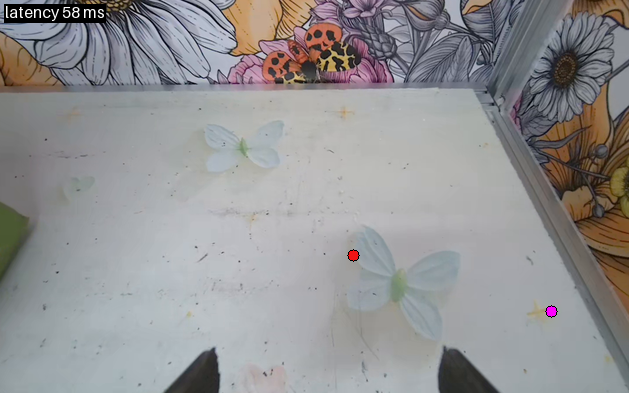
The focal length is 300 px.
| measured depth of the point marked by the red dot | 288 mm. |
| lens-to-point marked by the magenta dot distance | 251 mm. |
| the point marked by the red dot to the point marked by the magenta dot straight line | 182 mm. |
